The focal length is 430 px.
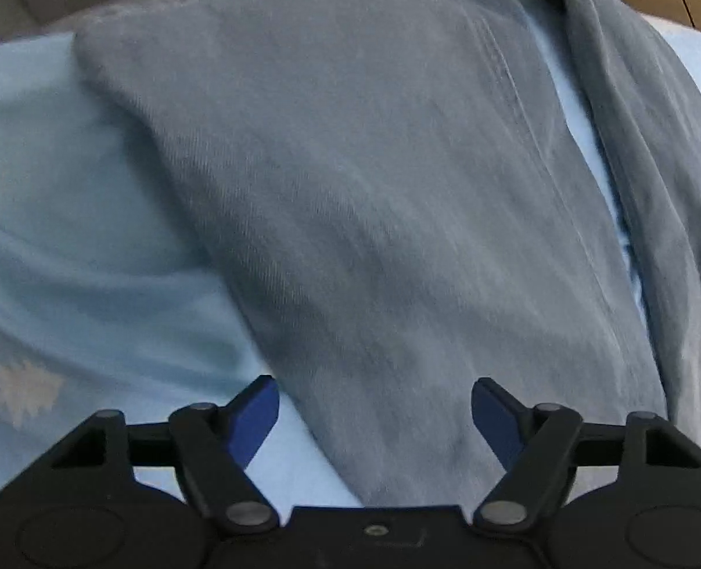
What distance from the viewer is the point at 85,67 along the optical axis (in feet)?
0.559

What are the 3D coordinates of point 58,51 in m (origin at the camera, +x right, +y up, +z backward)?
(-0.157, 0.121, -0.166)

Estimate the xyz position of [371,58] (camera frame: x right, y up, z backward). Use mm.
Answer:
(10, 126, -220)

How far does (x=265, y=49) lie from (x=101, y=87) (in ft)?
0.290

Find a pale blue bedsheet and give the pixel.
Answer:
[46,258]

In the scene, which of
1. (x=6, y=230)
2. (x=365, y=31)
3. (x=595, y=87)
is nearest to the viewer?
(x=6, y=230)

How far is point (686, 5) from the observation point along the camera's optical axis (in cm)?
82.8

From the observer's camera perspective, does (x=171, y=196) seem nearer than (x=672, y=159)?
Yes

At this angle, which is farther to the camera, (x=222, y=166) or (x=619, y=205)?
(x=619, y=205)

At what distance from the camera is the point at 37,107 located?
16.6 centimetres

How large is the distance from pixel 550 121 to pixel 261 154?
8.11 inches

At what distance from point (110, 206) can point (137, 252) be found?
27 millimetres

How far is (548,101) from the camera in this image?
266 mm

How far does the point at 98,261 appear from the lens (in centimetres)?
18.1

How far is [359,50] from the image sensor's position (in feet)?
0.714

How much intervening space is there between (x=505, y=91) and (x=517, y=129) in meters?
0.028

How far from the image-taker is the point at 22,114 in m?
0.163

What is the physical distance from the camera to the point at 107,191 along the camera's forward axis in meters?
0.182
